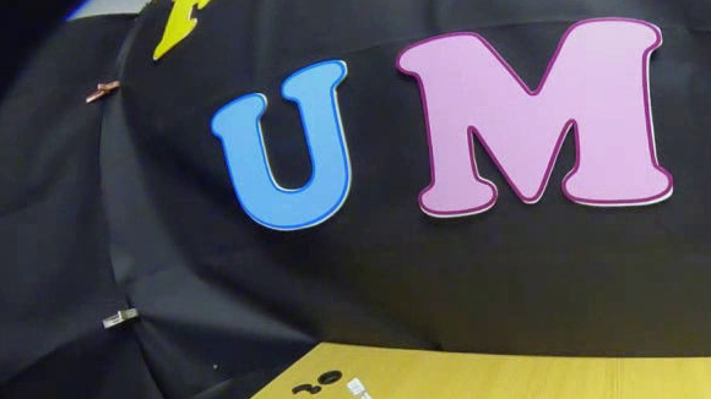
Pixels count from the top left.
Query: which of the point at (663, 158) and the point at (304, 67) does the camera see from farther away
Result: Probably the point at (304, 67).
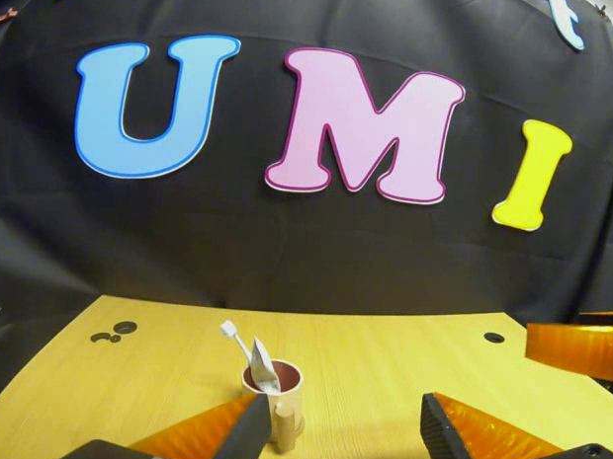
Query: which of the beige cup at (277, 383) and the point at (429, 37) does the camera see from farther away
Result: Probably the point at (429, 37).
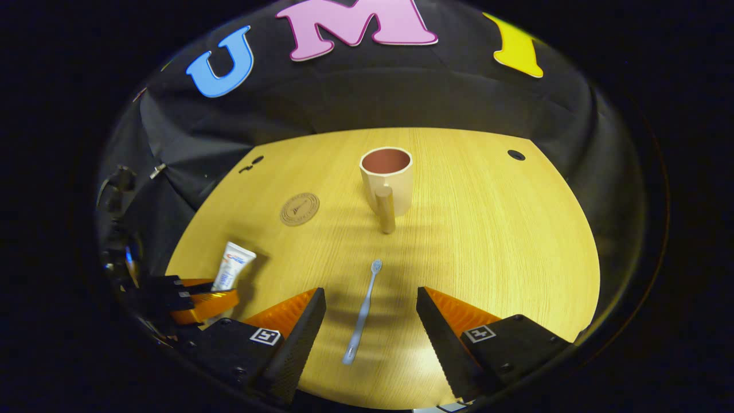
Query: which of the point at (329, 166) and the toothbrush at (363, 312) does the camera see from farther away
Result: Probably the point at (329, 166).
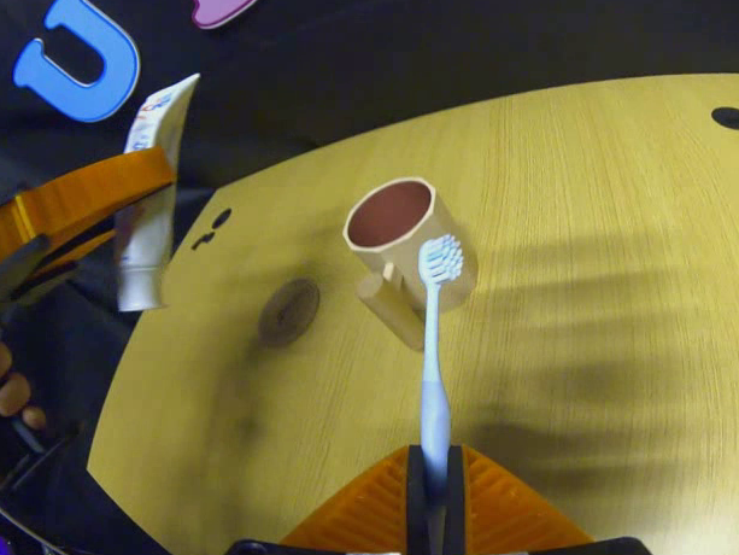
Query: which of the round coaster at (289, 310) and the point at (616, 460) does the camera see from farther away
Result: Probably the round coaster at (289, 310).
